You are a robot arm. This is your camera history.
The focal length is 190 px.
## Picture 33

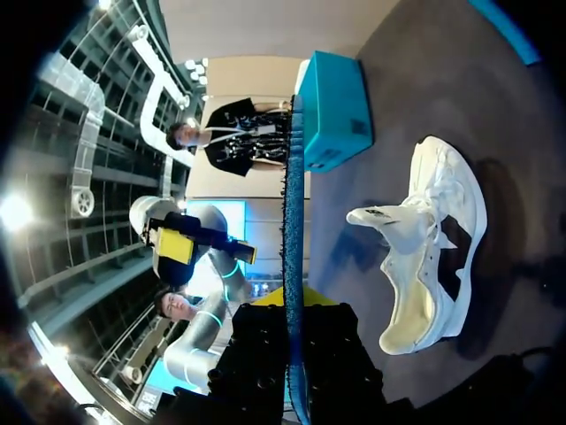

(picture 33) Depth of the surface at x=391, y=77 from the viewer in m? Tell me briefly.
0.3 m.
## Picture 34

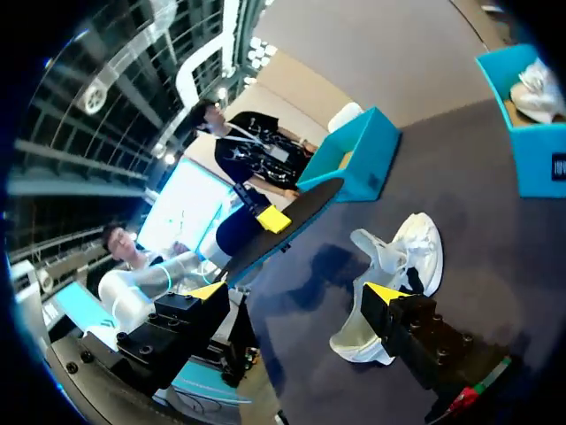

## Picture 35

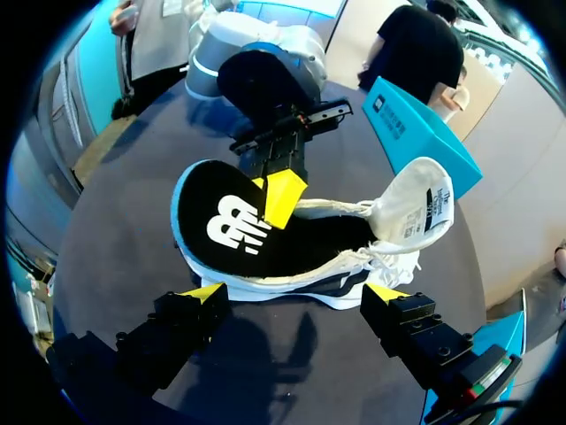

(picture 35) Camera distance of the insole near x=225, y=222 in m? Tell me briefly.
I'd say 0.1 m.
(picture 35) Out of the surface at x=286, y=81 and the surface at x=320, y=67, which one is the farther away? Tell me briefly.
the surface at x=320, y=67
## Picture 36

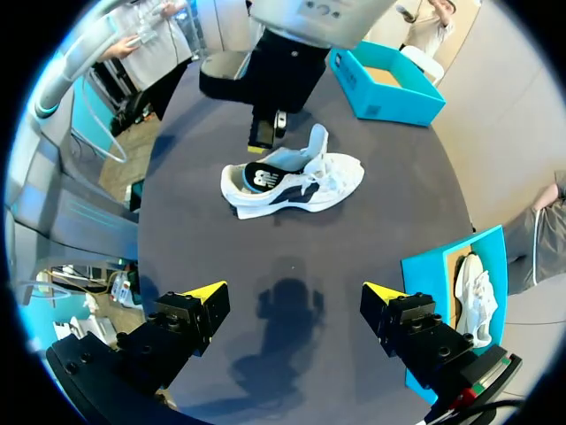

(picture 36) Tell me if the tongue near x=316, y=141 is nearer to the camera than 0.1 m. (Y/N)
N
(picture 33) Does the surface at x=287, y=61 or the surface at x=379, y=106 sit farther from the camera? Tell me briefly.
The surface at x=287, y=61 is further away.
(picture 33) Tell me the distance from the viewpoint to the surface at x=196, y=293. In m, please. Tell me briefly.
Depth: 1.7 m.
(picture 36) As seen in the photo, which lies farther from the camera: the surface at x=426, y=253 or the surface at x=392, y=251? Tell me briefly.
The surface at x=392, y=251 lies farther out.
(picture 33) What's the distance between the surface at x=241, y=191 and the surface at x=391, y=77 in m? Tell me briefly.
Estimated: 1.9 m.
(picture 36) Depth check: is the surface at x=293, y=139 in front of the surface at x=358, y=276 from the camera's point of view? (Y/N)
N
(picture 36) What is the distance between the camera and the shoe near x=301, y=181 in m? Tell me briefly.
Approximately 0.3 m.
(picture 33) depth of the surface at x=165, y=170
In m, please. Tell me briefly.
About 4.6 m from the camera.
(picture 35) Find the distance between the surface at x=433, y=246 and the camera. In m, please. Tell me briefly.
The surface at x=433, y=246 sits about 0.3 m away.
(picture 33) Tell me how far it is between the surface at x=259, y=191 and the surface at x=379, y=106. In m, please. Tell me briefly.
That's roughly 1.8 m.
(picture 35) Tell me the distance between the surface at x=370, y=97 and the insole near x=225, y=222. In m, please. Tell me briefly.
It's about 0.6 m.
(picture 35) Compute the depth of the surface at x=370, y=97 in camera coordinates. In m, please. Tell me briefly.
0.5 m, roughly.
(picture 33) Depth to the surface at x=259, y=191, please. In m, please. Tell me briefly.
I'd estimate 2.0 m.
